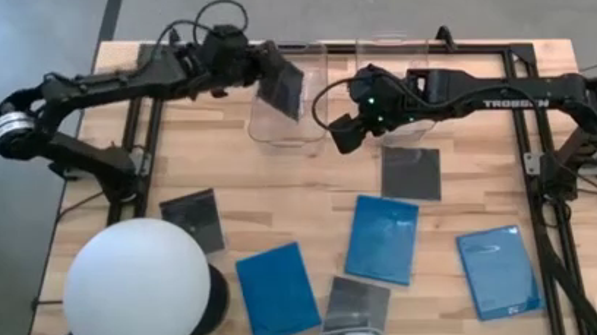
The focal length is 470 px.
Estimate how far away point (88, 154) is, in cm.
82.7
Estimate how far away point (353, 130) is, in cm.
81.4
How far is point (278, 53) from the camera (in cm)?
89.4
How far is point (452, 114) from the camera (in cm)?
72.6
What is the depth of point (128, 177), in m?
0.919
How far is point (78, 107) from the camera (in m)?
0.703
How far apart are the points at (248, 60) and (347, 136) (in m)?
0.266
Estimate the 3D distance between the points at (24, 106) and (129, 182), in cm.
26.6
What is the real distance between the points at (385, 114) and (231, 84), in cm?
30.1
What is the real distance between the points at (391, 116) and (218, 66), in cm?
31.3
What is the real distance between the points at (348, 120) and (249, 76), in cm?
23.2
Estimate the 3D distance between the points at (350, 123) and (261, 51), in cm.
22.8
